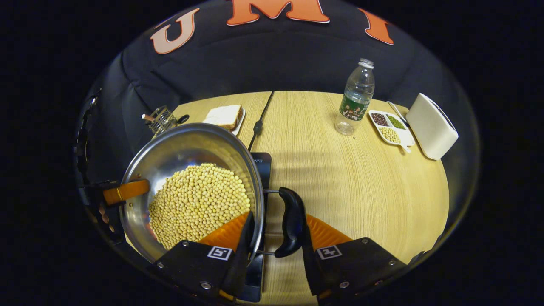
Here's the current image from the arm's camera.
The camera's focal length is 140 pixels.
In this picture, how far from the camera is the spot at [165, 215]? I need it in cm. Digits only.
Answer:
16.6
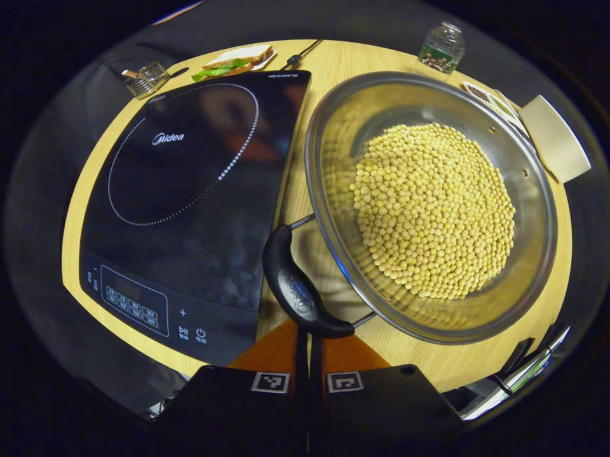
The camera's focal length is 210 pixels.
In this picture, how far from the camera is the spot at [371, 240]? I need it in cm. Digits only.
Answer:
15.1
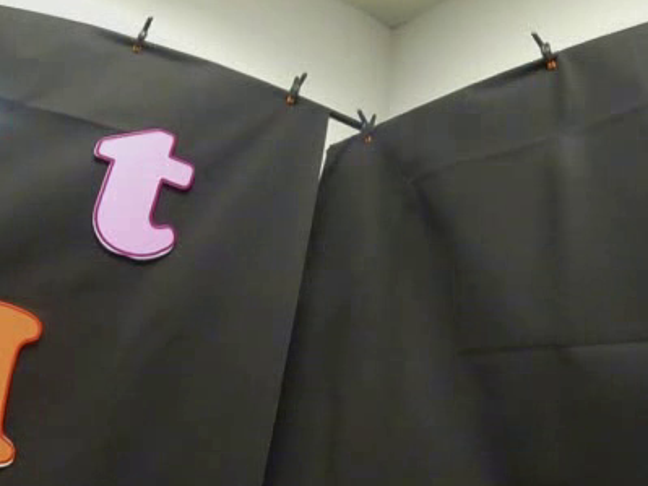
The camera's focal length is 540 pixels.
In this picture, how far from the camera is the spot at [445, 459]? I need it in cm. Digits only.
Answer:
68.0
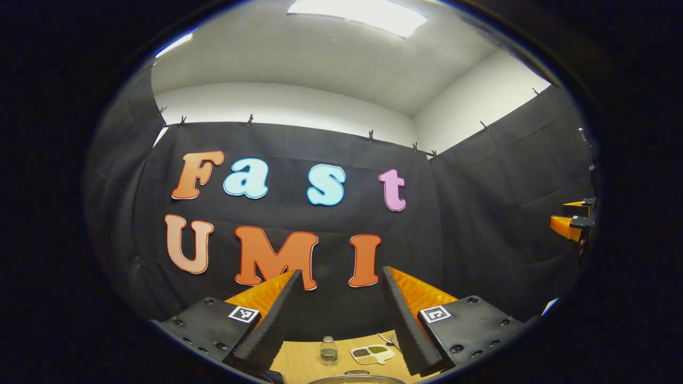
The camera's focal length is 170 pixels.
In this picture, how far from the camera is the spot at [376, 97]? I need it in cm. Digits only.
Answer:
198.4
